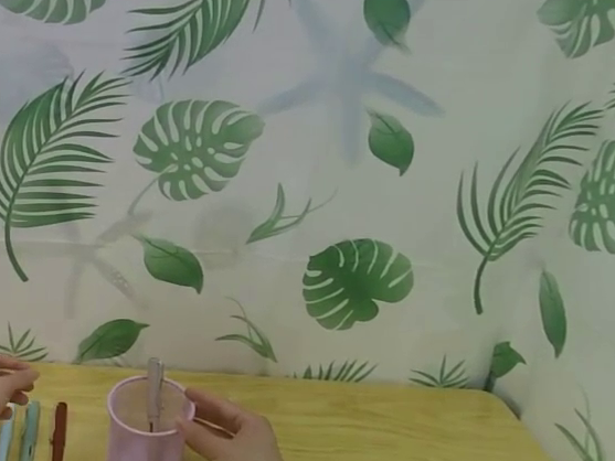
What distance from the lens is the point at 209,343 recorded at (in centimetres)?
76.7

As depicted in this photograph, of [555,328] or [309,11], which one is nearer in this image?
[309,11]

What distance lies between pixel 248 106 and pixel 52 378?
0.454m

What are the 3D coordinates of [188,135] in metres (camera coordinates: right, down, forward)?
(-0.126, -0.116, 0.618)

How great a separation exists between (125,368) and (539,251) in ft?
1.792

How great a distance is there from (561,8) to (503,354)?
487mm

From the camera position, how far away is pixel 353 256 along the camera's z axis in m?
0.755

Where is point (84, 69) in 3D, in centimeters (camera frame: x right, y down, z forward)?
(-23.0, -19.1, 56.5)

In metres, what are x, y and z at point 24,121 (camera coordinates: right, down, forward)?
(-0.305, -0.133, 0.572)

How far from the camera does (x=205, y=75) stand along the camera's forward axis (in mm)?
603

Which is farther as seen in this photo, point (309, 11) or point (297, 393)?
point (297, 393)

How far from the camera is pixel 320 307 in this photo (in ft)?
2.559

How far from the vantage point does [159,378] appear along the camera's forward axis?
0.606 metres

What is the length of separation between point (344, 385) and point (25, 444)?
0.428m

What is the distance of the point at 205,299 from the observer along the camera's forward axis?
2.408 feet

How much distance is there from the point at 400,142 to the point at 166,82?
0.902ft

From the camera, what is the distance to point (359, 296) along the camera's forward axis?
792mm

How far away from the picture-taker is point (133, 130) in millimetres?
609

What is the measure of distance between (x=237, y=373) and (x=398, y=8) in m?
0.535

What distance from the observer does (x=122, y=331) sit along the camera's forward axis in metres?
0.727
